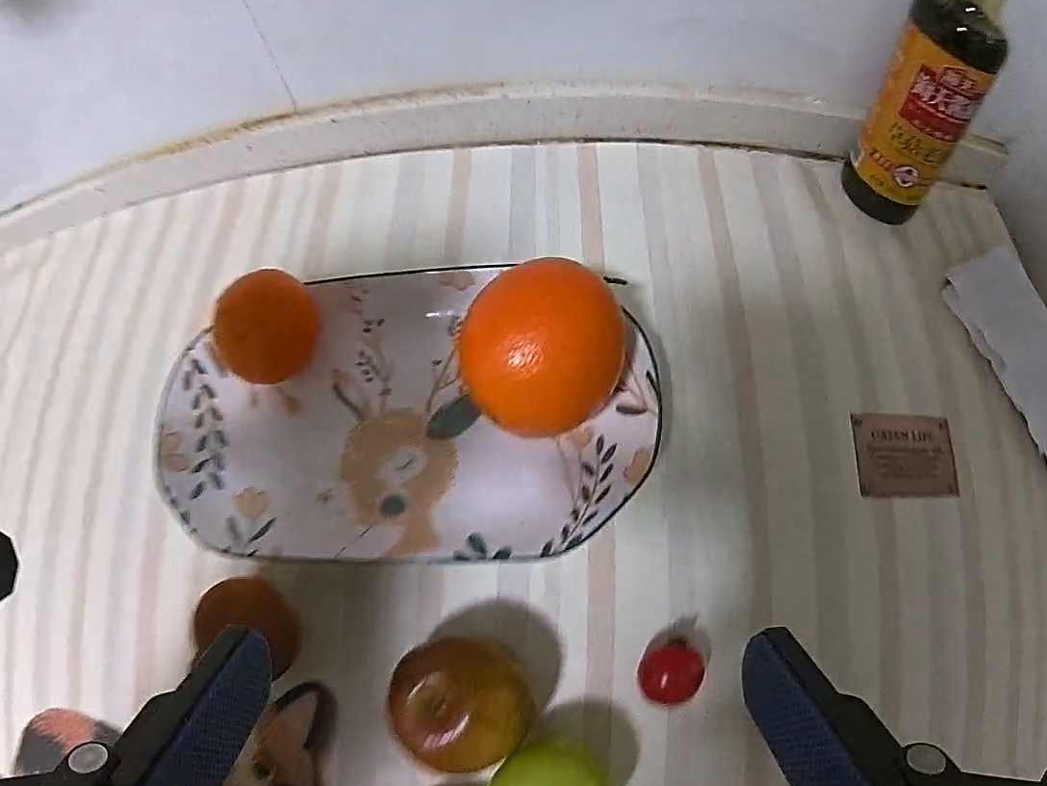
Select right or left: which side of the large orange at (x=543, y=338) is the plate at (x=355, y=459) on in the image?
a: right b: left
b: left
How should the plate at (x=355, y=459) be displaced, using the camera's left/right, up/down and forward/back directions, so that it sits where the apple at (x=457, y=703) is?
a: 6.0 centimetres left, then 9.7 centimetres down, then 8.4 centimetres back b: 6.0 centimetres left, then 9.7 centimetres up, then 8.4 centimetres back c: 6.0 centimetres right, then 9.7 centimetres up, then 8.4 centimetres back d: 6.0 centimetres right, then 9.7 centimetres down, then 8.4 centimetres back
d: 6.0 centimetres right, then 9.7 centimetres down, then 8.4 centimetres back
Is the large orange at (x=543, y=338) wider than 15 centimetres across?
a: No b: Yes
a: No
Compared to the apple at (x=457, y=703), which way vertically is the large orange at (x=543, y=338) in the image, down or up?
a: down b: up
b: up
